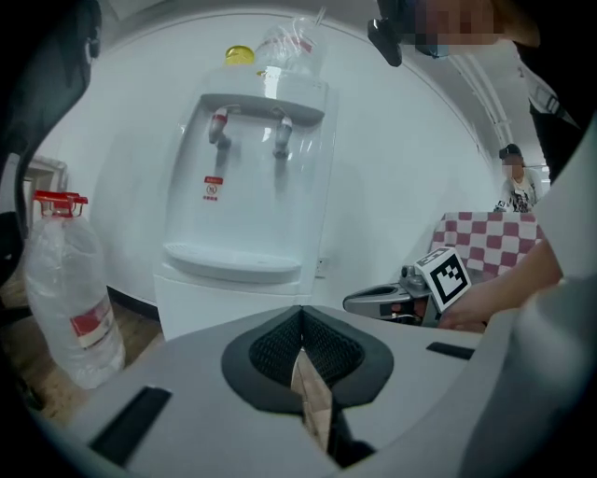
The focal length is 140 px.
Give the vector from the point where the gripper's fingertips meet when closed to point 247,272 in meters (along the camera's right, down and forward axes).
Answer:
(-0.081, -0.006, 0.079)

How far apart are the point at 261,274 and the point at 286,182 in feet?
0.53

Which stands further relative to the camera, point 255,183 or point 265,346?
point 255,183

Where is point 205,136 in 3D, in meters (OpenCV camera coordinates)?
(-0.170, -0.186, 0.195)

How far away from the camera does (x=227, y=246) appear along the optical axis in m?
0.23

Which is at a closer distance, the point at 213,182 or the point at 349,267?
the point at 213,182

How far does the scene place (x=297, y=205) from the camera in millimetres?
248

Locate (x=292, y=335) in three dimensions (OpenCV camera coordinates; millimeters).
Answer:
(-4, 65, 83)

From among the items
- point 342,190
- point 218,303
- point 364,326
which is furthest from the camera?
point 342,190

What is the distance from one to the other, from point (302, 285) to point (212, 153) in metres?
0.29

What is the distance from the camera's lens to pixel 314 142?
0.746ft

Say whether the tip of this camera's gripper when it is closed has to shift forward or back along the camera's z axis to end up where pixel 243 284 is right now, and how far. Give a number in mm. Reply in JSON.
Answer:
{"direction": "forward", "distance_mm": 102}

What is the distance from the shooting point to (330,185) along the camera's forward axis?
523mm

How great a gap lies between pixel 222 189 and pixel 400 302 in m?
0.33

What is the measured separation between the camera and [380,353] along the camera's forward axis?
0.145 ft

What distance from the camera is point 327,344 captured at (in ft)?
0.23

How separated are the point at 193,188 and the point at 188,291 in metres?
0.18

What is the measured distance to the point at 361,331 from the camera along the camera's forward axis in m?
0.06

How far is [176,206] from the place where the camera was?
0.20 metres

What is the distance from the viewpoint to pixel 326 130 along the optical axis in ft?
0.73

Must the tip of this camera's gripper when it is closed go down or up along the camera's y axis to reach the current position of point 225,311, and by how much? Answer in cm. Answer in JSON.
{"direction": "down", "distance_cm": 7.4}

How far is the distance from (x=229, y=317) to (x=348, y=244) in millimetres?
491

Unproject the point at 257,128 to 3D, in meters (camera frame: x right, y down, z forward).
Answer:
(-0.077, -0.207, 0.218)

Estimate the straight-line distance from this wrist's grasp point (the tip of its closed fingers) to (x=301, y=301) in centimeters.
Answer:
14.5

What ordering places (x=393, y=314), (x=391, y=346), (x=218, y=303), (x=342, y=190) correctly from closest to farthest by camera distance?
1. (x=391, y=346)
2. (x=393, y=314)
3. (x=218, y=303)
4. (x=342, y=190)

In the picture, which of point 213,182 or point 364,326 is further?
point 213,182

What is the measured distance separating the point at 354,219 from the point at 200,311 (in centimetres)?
57.8
